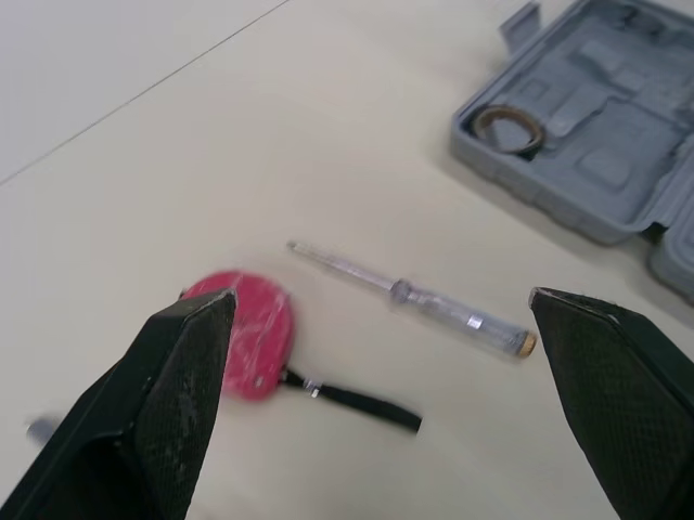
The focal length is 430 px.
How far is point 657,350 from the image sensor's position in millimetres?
66

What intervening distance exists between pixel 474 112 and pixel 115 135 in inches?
9.23

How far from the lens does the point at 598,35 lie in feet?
1.02

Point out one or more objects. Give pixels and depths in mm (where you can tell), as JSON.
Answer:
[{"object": "tape measure", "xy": [241, 330], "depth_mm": 189}, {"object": "clear-handled tester screwdriver", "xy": [412, 296]}]

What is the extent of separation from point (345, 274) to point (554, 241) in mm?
115

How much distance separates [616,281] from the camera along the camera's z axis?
217 millimetres

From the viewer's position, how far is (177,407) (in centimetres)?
6.6

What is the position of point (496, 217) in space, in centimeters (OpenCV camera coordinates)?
(8.2, -2.4, 23.8)

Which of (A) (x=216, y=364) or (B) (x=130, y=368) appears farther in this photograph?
(A) (x=216, y=364)

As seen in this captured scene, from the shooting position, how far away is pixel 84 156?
0.27 m

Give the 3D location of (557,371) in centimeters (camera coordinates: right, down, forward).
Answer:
(4.4, 2.4, 9.0)

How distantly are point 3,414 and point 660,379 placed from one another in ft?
0.81

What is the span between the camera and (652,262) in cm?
21.6

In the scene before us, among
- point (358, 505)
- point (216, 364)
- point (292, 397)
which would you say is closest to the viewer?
point (216, 364)

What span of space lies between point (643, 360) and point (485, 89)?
0.779ft

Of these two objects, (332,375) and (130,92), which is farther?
(130,92)

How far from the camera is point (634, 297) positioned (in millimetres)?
213

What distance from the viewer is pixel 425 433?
18.4 centimetres
